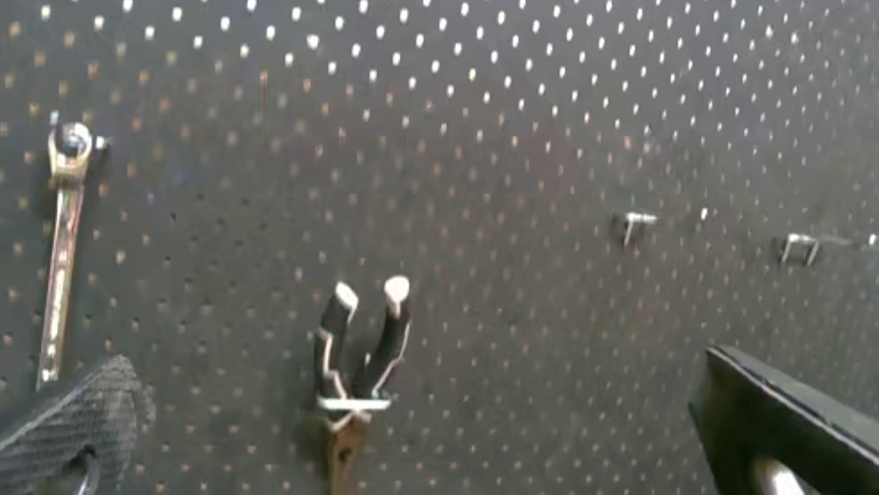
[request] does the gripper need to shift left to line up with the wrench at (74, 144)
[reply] Yep.
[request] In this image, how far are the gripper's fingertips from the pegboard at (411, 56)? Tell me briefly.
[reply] approx 0.284 m
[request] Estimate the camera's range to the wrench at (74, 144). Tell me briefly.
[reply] Depth: 0.315 m.
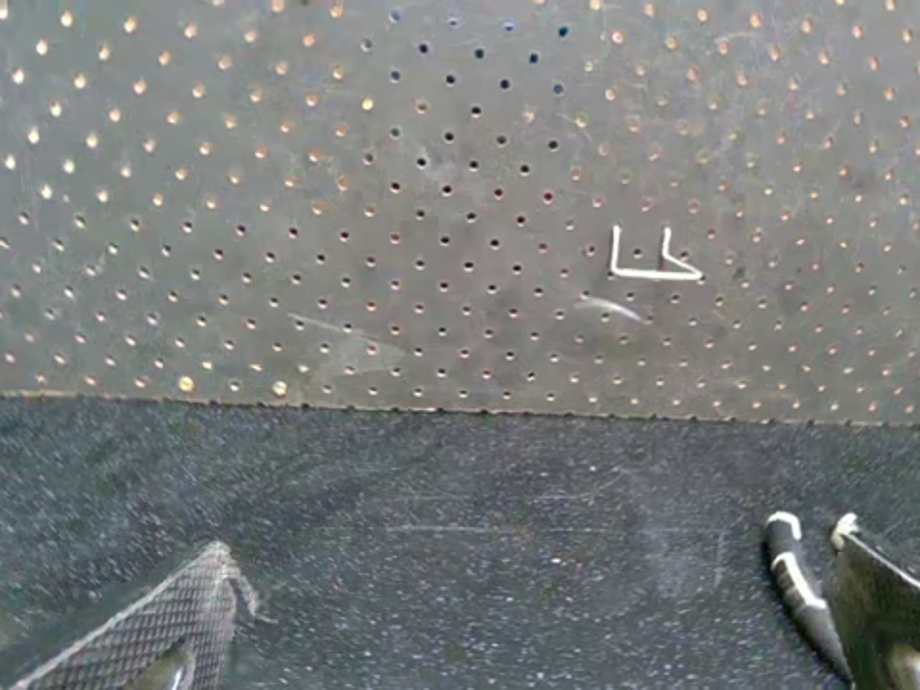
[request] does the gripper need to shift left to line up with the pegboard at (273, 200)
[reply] Yep.
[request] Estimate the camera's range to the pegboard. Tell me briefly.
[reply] Depth: 0.312 m.
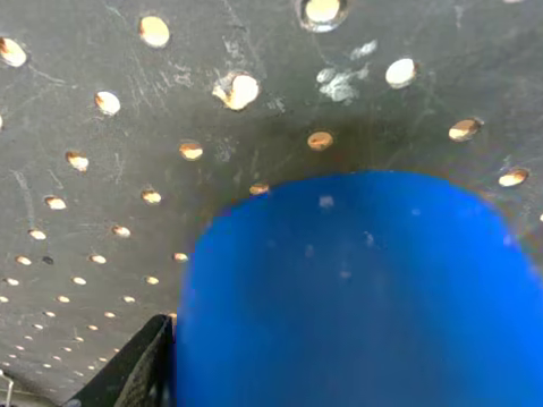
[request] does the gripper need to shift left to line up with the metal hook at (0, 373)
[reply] Yep.
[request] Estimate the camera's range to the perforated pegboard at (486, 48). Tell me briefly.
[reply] Depth: 0.056 m.
